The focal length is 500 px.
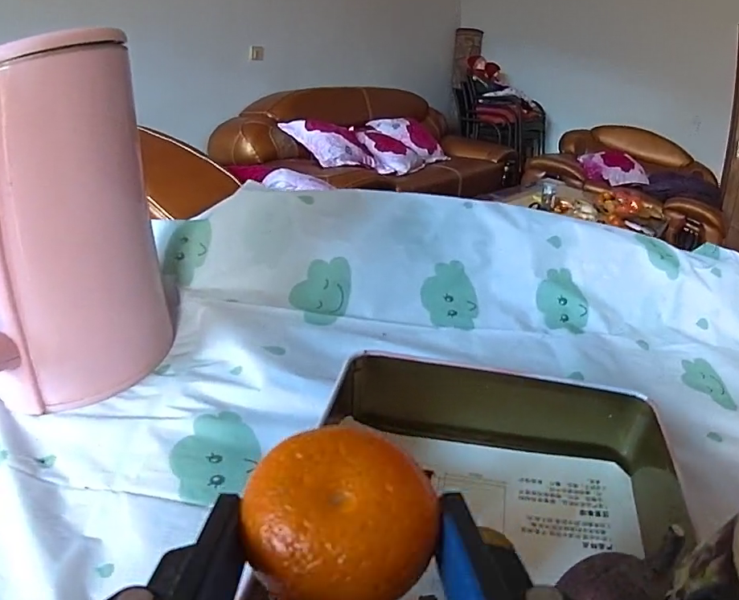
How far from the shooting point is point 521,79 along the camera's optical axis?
13.450 ft

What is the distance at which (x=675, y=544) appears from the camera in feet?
0.38

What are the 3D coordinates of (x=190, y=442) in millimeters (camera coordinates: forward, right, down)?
(221, -88, 68)

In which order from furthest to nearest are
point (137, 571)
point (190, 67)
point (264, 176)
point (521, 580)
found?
point (190, 67), point (264, 176), point (137, 571), point (521, 580)

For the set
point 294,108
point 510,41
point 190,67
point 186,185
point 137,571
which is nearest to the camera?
point 137,571

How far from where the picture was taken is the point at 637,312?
0.37m

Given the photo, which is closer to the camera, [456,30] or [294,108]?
[294,108]

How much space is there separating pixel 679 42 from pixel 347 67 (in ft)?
9.31

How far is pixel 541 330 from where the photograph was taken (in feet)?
1.15

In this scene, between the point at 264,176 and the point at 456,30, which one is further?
the point at 456,30

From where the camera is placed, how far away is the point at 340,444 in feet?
0.34

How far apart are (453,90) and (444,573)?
15.419ft

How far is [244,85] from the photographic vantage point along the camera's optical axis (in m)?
2.62

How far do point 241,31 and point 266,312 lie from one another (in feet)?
9.01

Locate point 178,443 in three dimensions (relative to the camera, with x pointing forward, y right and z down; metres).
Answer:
(0.219, -0.093, 0.068)

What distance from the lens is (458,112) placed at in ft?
13.74

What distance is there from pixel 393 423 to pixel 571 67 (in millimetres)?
4543

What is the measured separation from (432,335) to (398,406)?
0.11m

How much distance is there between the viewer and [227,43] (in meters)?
2.44

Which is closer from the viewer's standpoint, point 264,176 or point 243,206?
point 243,206

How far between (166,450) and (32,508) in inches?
2.90

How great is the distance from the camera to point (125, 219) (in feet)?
0.85

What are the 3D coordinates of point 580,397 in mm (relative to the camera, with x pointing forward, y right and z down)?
(214, 100, 43)
